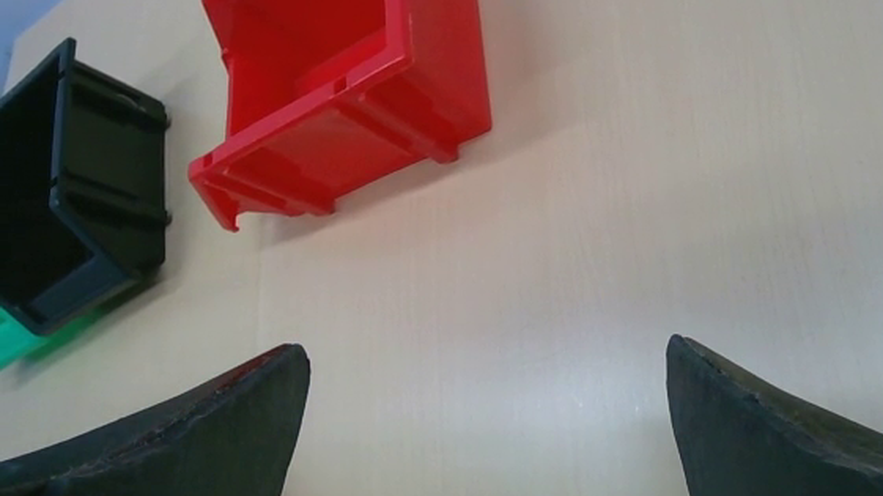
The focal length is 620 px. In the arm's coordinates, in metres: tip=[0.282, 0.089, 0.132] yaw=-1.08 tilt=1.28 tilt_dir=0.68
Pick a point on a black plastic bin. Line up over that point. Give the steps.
Black plastic bin: pixel (82, 136)
Where the gripper would land: (652, 408)
Offset right in the picture ≈ -0.351 m
Offset up in the picture ≈ 0.204 m
Picture right, in the arm's axes = (cos(yaw), sin(yaw)) = (cos(-1.08), sin(-1.08)) = (0.471, -0.882)
Picture up, in the arm's axes = (-sin(yaw), cos(yaw)) = (0.882, 0.471)
Move = offset right × picture right + offset up × picture up = -0.351 × (0.471, -0.882) + 0.204 × (0.882, 0.471) = (0.015, 0.406) m
New position = tip + move = (0.282, 0.089) + (0.015, 0.406) = (0.297, 0.495) m
Length of the move = √(0.015² + 0.406²) = 0.406 m
Already lined up (within 0.02 m)? 0.406 ≥ 0.02, so no
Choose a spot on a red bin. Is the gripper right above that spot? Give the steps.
Red bin: pixel (343, 22)
Where the gripper would land: (652, 408)
Offset right in the picture ≈ -0.151 m
Offset up in the picture ≈ 0.231 m
Picture right, in the arm's axes = (cos(yaw), sin(yaw)) = (cos(-1.08), sin(-1.08)) = (0.471, -0.882)
Picture up, in the arm's axes = (-sin(yaw), cos(yaw)) = (0.882, 0.471)
Move = offset right × picture right + offset up × picture up = -0.151 × (0.471, -0.882) + 0.231 × (0.882, 0.471) = (0.133, 0.242) m
New position = tip + move = (0.282, 0.089) + (0.133, 0.242) = (0.415, 0.331) m
Length of the move = √(0.133² + 0.242²) = 0.276 m
Lined up (within 0.02 m)? 0.276 ≥ 0.02, so no
